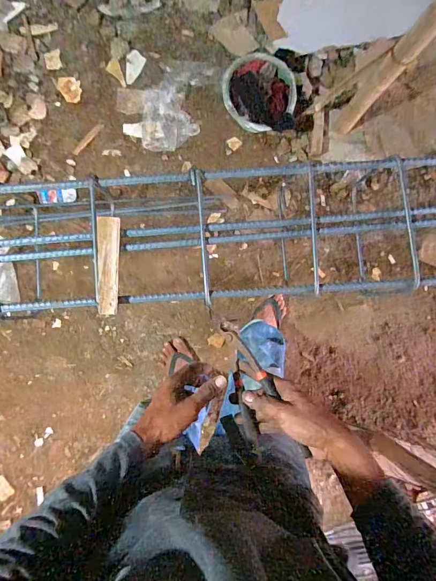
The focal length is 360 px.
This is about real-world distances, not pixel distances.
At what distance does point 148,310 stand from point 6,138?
811 millimetres

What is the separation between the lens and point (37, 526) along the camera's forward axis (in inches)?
14.14

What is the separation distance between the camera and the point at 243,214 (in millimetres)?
1335

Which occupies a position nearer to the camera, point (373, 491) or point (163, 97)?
point (373, 491)

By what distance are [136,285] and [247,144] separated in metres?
0.674

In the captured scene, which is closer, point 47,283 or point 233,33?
point 47,283

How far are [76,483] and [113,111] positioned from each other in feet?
4.318

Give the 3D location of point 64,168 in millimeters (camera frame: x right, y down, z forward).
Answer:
(-558, -443, 1323)

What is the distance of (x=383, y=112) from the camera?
52.93 inches

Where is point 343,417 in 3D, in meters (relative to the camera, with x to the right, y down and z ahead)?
(0.439, 0.447, 1.278)

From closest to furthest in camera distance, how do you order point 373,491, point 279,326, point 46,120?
point 373,491, point 279,326, point 46,120

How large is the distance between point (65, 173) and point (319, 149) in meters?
0.933

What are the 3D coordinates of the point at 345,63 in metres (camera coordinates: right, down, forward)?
(0.485, -0.865, 1.387)

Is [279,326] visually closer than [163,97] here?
Yes

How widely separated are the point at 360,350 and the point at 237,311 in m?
0.464

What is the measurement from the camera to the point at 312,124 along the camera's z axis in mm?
1340

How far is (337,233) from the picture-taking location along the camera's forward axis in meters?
1.328

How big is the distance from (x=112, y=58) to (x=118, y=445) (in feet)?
4.726

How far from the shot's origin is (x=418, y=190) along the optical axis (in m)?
1.404

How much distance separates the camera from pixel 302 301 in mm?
1275

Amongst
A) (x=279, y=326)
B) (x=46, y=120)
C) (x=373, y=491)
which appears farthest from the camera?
(x=46, y=120)

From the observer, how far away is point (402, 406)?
128.9cm

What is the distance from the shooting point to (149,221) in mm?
1319
